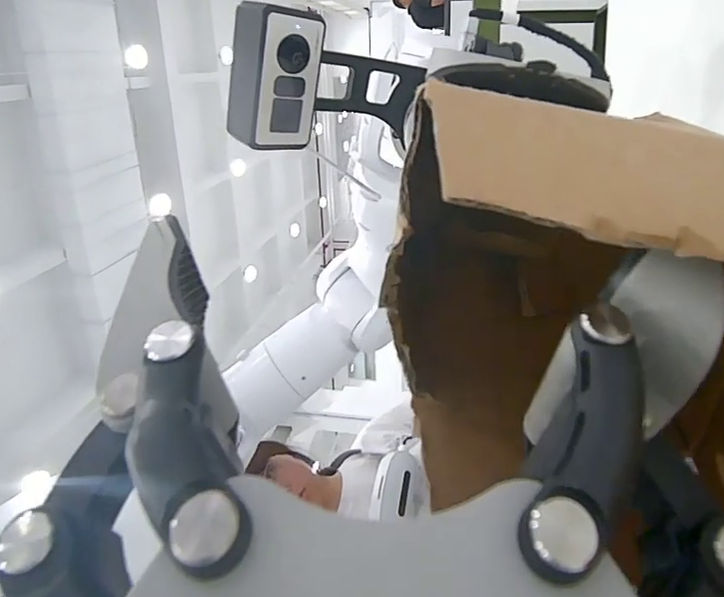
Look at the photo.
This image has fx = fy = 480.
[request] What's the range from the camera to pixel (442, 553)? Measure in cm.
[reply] 6.2 cm.
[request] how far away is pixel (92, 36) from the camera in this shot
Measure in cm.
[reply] 394.0 cm.
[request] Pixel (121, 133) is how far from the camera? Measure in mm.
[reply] 4333 mm.
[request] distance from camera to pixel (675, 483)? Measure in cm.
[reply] 8.4 cm.
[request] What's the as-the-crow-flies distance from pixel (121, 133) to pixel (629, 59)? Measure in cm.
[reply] 481.4 cm.
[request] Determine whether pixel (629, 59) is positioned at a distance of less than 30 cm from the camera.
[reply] No.
